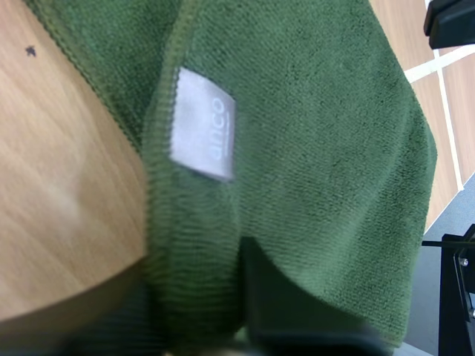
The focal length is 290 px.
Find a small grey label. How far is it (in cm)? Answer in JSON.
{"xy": [202, 124], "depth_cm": 9.8}
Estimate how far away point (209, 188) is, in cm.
10.0
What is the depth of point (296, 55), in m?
0.132
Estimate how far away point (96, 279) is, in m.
0.111
